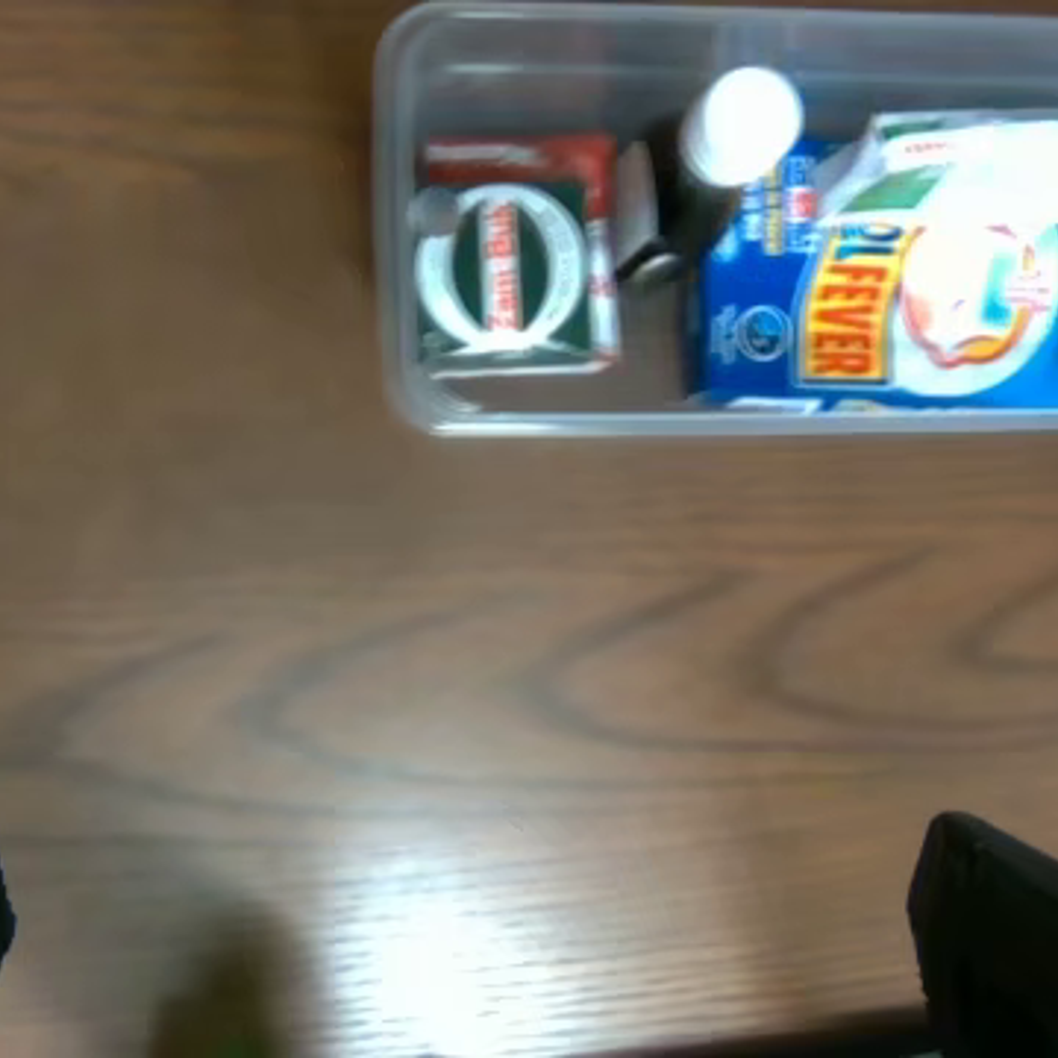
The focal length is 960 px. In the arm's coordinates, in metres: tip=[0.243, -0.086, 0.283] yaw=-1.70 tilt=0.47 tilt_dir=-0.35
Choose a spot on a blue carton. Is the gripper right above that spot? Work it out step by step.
Blue carton: at (903, 310)
Where the gripper would land: (349, 616)
Offset right in the image ≈ 0.217 m
Offset up in the image ≈ 0.125 m
Image right, in the arm's axes = (cos(yaw), sin(yaw)) = (cos(-1.70), sin(-1.70)) = (-0.129, -0.992)
Image up, in the arm's axes = (-sin(yaw), cos(yaw)) = (0.992, -0.129)
Move = offset right × image right + offset up × image up = 0.217 × (-0.129, -0.992) + 0.125 × (0.992, -0.129) = (0.096, -0.231) m
Goal = tip + move = (0.243, -0.086) + (0.096, -0.231) = (0.339, -0.317) m
Length of the move = √(0.096² + (-0.231)²) = 0.250 m
Lined up (within 0.02 m)? 0.250 ≥ 0.02, so no
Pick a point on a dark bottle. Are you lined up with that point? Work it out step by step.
Dark bottle: at (718, 145)
Where the gripper would land: (349, 616)
Offset right in the image ≈ 0.106 m
Offset up in the image ≈ 0.152 m
Image right, in the arm's axes = (cos(yaw), sin(yaw)) = (cos(-1.70), sin(-1.70)) = (-0.129, -0.992)
Image up, in the arm's axes = (-sin(yaw), cos(yaw)) = (0.992, -0.129)
Move = offset right × image right + offset up × image up = 0.106 × (-0.129, -0.992) + 0.152 × (0.992, -0.129) = (0.137, -0.125) m
Goal = tip + move = (0.243, -0.086) + (0.137, -0.125) = (0.380, -0.211) m
Length of the move = √(0.137² + (-0.125)²) = 0.185 m
Lined up (within 0.02 m)? 0.185 ≥ 0.02, so no
